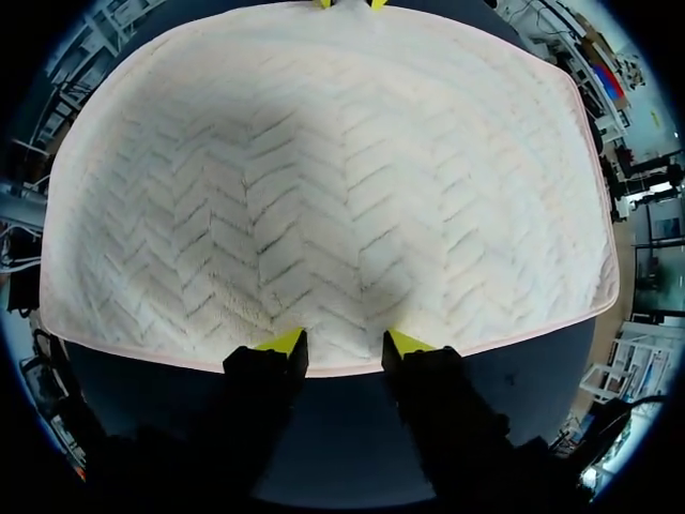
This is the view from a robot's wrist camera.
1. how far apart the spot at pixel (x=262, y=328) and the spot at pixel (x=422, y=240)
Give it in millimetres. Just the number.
95
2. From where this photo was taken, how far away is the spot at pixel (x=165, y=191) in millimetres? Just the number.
104
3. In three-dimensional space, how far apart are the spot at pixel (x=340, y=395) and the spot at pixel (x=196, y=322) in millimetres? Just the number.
93
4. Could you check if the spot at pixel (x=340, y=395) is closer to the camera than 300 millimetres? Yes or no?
Yes
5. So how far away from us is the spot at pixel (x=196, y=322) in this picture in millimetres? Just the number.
103
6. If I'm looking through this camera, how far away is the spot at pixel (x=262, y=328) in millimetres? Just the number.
106
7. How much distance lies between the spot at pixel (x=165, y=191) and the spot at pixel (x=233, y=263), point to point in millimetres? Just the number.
73
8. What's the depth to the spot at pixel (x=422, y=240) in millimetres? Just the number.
115
